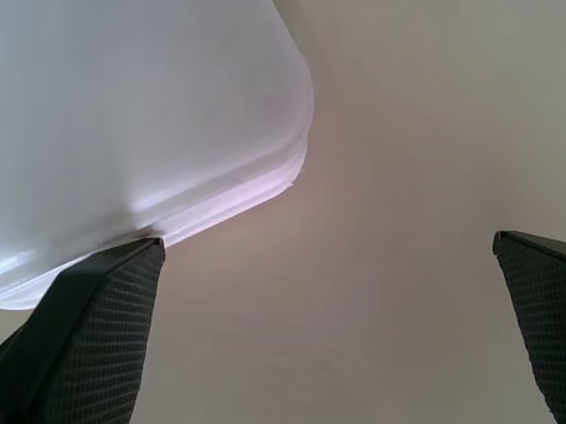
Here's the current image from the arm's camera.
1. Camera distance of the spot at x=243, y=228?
Approx. 113 mm
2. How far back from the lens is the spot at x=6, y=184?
Approx. 88 mm
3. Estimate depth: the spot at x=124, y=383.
Approx. 77 mm
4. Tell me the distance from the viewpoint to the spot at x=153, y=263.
Approx. 87 mm
